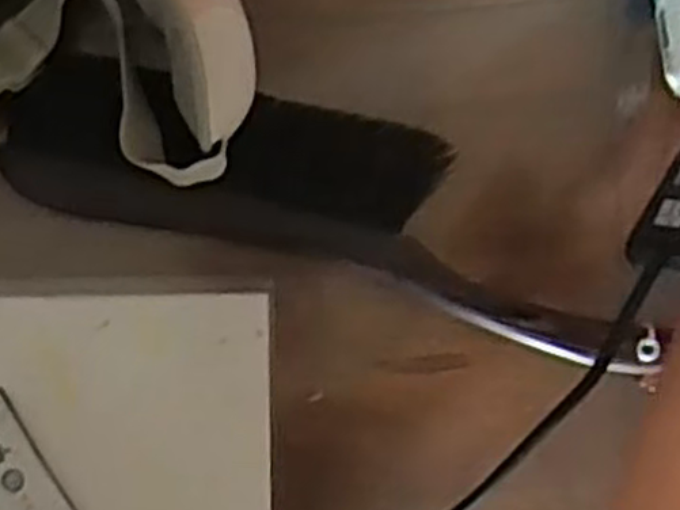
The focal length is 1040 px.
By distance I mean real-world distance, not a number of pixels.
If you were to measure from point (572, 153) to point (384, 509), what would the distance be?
8.76 inches

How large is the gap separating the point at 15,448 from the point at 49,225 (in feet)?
0.403

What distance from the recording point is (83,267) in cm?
55.0

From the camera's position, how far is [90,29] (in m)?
0.522

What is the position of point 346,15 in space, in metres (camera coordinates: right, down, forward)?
(0.002, -0.130, 0.581)

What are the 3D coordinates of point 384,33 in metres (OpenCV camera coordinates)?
(0.023, -0.121, 0.584)

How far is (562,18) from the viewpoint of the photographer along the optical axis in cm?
57.2

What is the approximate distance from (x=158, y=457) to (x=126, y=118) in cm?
18.5

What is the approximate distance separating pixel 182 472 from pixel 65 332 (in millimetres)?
100

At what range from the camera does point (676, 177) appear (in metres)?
0.412

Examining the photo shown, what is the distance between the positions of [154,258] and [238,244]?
0.046m

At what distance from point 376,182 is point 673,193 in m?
0.173

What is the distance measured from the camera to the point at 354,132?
54.0 cm

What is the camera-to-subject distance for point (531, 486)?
58.9cm

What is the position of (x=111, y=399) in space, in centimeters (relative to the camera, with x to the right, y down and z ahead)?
(-12.5, 7.9, 55.5)

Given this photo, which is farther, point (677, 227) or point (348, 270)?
point (348, 270)

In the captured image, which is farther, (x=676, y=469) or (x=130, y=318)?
(x=130, y=318)

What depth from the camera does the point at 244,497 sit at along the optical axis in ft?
1.839

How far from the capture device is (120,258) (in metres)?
0.552

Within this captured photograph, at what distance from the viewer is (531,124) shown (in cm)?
59.1
